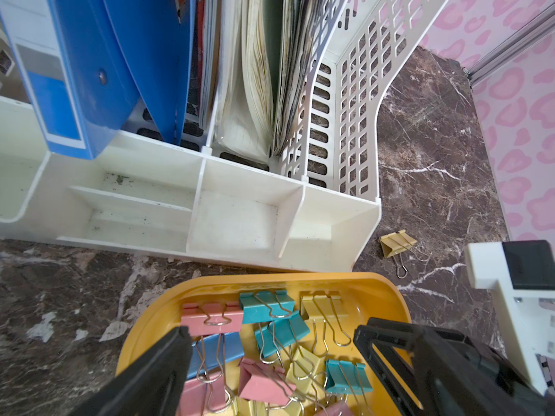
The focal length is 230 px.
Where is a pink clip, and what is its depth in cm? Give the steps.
Pixel: (265, 389)
Edge pixels: (239, 376), (293, 391)
Size in pixels = √((293 − 239)² + (391 − 376)²) = 56 px
Physical size ≈ 4.9 cm
Depth = focal length × physical size ÷ size in pixels = 230 × 4.9 ÷ 56 = 20.1 cm
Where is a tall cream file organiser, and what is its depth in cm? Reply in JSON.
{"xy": [244, 204], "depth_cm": 23.5}
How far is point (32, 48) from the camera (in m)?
0.090
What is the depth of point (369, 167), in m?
0.248
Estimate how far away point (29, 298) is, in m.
0.175
